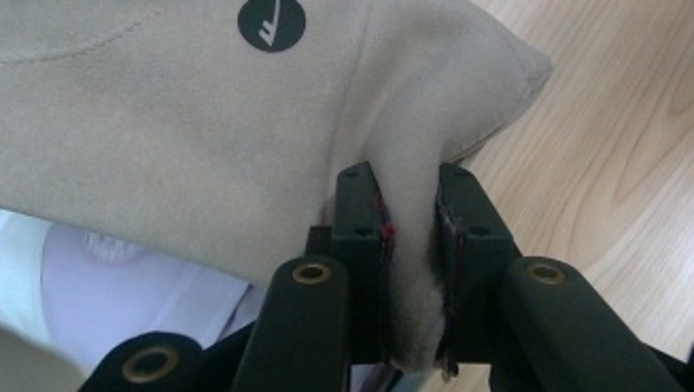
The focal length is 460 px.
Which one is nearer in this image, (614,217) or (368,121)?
(368,121)

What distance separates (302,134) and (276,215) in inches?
0.90

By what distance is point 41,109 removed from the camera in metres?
0.113

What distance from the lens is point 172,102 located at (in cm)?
11.8

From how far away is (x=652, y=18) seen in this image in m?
0.224

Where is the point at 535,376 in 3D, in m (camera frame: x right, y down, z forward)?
(0.025, 0.024, 0.061)

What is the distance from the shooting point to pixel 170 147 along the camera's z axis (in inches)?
4.47

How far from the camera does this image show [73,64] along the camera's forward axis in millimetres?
118

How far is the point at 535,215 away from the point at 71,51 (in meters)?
0.190

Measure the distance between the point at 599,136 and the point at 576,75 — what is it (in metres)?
0.035

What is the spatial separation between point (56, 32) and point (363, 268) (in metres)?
0.106

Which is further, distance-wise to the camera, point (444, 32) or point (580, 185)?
point (580, 185)

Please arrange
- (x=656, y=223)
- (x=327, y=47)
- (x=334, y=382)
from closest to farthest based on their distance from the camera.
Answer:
(x=334, y=382) → (x=327, y=47) → (x=656, y=223)

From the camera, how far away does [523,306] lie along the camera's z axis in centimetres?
6.5

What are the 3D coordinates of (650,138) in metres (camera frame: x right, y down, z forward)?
(0.141, -0.027, 0.208)

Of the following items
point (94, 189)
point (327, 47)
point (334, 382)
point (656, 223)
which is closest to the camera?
point (334, 382)

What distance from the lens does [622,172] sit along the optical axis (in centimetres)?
20.7

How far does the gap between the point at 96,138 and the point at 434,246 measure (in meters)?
0.084

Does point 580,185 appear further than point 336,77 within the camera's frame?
Yes

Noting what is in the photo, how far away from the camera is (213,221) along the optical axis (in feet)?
0.345

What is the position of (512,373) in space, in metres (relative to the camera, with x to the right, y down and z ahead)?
(0.025, 0.027, 0.070)

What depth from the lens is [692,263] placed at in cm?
18.8
